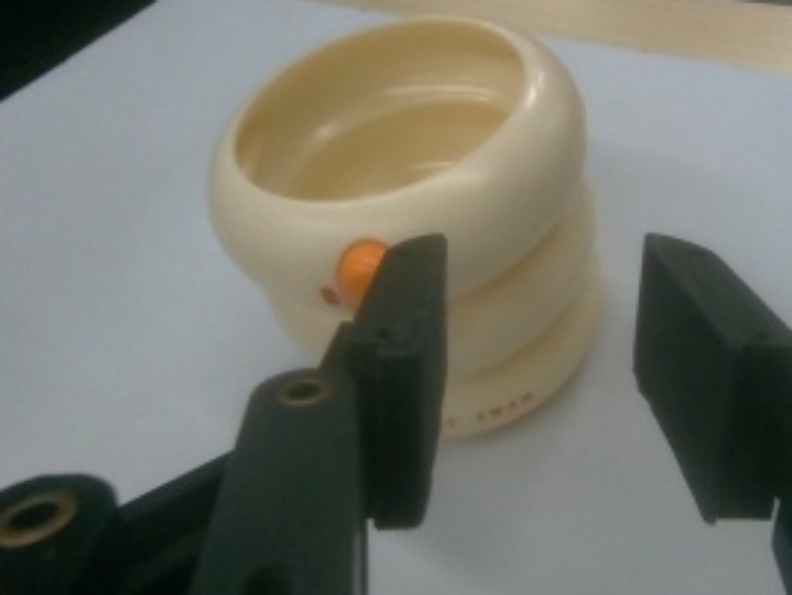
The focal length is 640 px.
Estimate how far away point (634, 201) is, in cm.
26.5
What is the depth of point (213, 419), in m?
0.231
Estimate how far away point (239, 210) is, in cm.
15.4
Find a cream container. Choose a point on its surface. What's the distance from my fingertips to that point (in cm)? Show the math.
Where the fingertips would meet: pixel (535, 278), depth ≈ 11.2 cm
Cream container: pixel (410, 136), depth ≈ 21.7 cm
Forward = object depth - fingertip depth = 21.7 - 11.2 = 10.5 cm
Right of the fingertips ≈ -3.4 cm
Down from the fingertips ≈ -4.2 cm
Straight-line distance = √(forward² + right² + down²) = √(10.5² + (-3.4)² + (-4.2)²) = 11.8 cm
